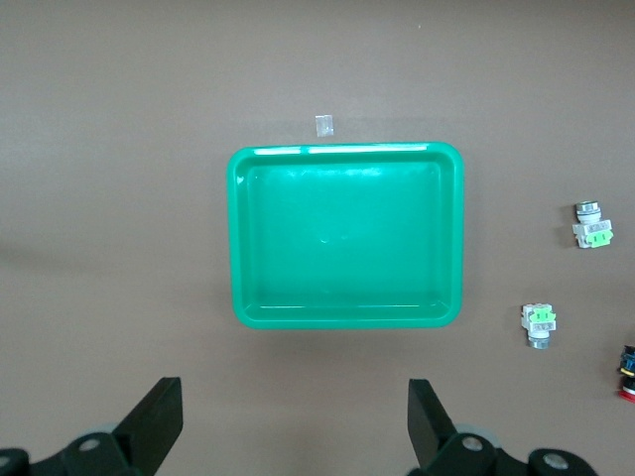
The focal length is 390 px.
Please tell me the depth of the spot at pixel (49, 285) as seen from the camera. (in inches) 24.0 in.
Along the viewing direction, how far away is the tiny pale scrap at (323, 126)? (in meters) 0.559 m.
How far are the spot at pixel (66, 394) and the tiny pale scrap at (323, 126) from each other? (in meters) 0.605 m.
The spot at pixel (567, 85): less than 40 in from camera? Yes.
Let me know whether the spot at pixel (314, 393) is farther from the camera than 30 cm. Yes.
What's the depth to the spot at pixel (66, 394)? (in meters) 0.634 m.
